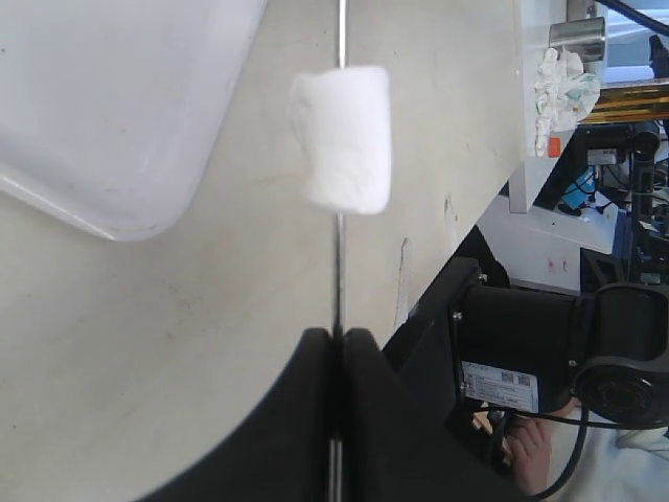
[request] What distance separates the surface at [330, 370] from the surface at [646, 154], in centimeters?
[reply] 135.3 centimeters
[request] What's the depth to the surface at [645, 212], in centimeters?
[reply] 126.7 centimeters
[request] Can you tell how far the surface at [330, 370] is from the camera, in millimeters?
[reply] 96 millimeters
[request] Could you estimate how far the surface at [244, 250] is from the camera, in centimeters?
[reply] 24.0 centimeters
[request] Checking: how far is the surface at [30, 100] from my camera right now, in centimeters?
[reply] 15.6 centimeters
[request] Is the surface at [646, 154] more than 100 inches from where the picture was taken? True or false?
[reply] False
